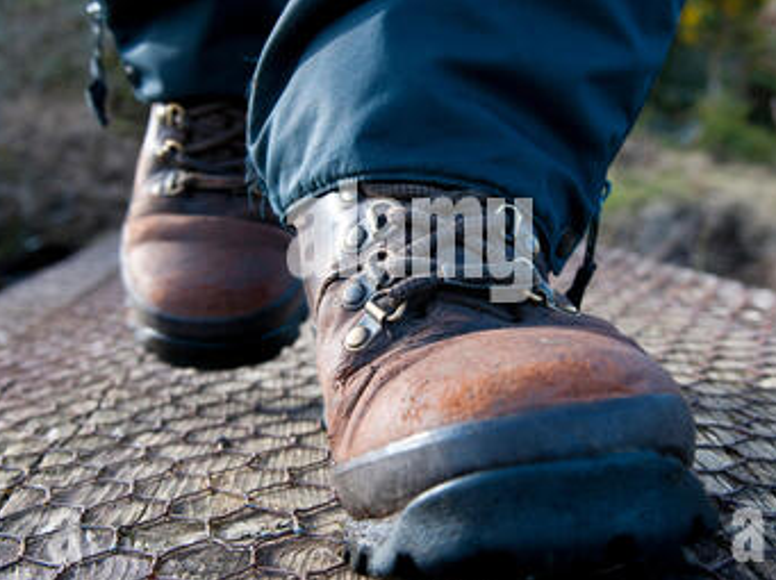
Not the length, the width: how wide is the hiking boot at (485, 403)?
roughly 11.2 cm

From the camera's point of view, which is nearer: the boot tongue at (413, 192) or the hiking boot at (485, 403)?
the hiking boot

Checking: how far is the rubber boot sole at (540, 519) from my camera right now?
roughly 37.6 cm

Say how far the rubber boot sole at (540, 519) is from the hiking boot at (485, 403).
roughly 4.2 cm

